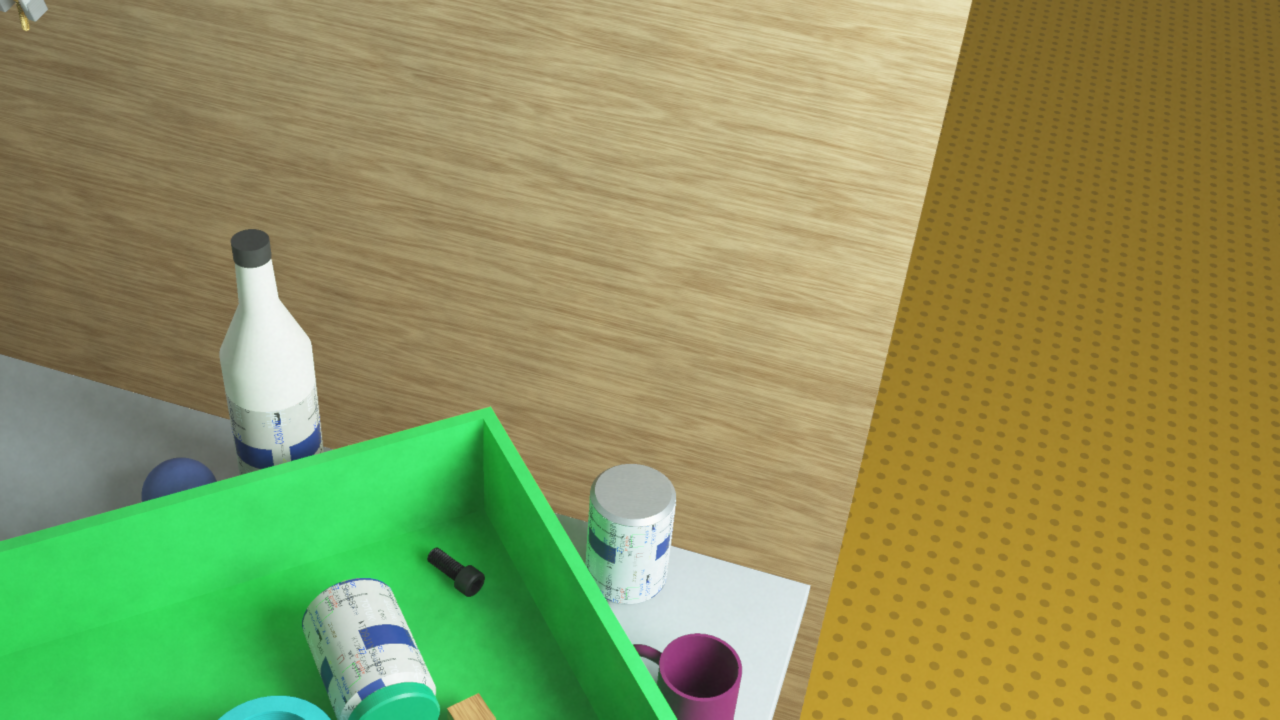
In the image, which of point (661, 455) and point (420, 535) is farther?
point (661, 455)

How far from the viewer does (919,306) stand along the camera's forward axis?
2740mm

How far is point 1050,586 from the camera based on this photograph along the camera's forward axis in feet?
7.236

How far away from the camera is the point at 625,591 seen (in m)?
1.216

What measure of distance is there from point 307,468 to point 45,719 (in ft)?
0.923

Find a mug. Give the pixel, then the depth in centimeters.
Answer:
(697, 676), 114.8 centimeters

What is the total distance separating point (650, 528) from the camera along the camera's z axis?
1.168 meters

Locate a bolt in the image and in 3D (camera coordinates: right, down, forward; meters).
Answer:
[456,571], at (-0.162, 0.186, 1.222)

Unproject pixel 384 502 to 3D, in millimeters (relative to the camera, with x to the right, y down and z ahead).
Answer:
(-228, 127, 1238)

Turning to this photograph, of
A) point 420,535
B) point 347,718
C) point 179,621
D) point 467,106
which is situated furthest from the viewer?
point 467,106

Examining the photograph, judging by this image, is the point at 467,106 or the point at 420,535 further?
the point at 467,106

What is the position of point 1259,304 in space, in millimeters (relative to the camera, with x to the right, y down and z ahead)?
(1260, -113, 2821)

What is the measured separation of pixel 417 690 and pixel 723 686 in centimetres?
25.1

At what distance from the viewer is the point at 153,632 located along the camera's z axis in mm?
1172

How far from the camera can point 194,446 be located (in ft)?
4.415

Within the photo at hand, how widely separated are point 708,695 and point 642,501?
0.559ft

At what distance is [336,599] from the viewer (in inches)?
43.92

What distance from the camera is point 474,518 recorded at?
4.248 feet

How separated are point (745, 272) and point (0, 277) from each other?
1.015 metres
